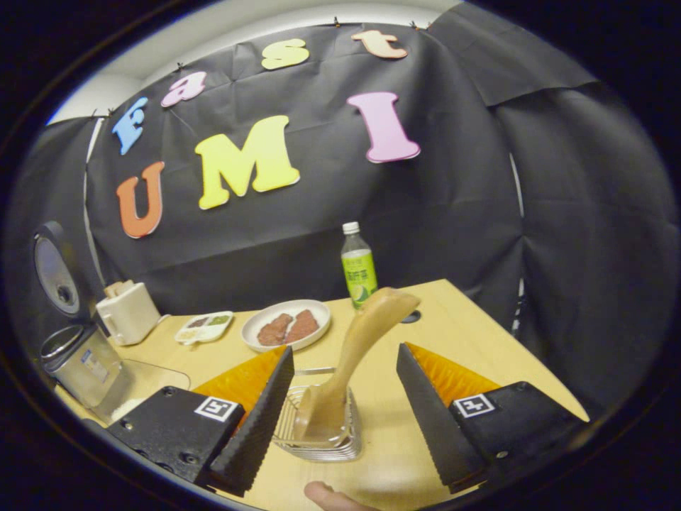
the surface at <459, 311> distance from lens:
399 millimetres
camera depth of the surface at <150, 234>:
642 millimetres
the surface at <251, 231> distance from lens:
673 millimetres
nearer item, the surface at <159, 175> vs the surface at <424, 416>:
the surface at <424, 416>
point-to-point distance the surface at <424, 416>–the surface at <150, 234>:
975 millimetres
